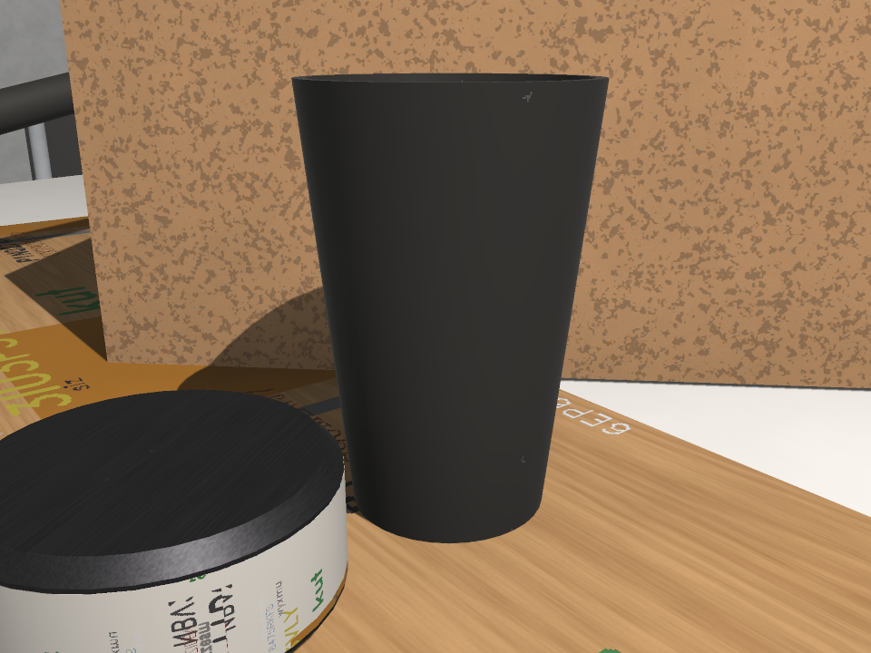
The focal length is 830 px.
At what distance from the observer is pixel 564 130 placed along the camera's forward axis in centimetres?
18.0

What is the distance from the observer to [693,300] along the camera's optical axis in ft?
1.011

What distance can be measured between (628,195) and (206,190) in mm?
156

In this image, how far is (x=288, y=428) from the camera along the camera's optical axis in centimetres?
19.8

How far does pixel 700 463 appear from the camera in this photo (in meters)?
0.255

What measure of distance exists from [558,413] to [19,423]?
0.185m

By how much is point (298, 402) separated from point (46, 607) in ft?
0.513

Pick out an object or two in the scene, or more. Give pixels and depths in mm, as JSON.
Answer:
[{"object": "cup", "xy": [449, 282], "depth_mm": 185}]

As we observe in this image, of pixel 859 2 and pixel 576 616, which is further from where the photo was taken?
pixel 859 2

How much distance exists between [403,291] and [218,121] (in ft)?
0.500

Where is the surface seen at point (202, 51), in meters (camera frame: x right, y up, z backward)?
(-0.083, 0.098, -0.296)

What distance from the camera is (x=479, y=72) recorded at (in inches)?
11.41

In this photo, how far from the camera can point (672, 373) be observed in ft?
1.042

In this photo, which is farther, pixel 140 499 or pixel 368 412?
pixel 368 412

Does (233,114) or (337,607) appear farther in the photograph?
(233,114)

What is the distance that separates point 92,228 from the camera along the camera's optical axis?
321mm

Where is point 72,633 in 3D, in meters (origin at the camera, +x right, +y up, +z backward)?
(-0.065, -0.055, -0.148)

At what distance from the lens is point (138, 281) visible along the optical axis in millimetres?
326
